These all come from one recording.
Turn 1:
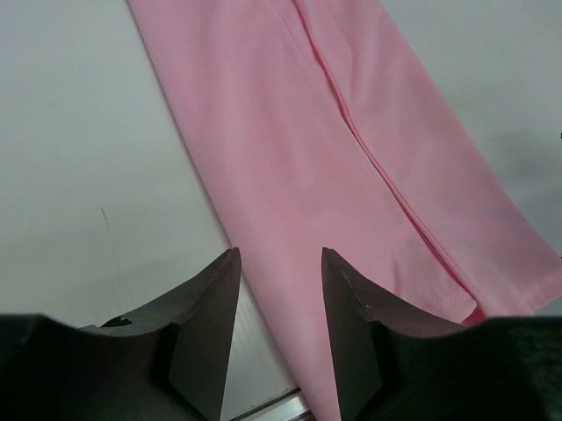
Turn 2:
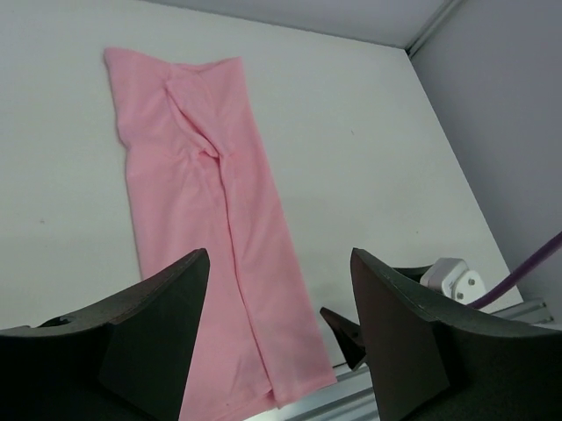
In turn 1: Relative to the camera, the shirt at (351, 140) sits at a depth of 252 mm.
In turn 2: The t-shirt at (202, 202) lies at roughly 504 mm from the camera.
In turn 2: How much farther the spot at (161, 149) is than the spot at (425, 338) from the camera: 437 mm.
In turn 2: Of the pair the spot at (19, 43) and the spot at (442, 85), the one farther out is the spot at (442, 85).
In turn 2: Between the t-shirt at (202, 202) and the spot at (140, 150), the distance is 116 mm.
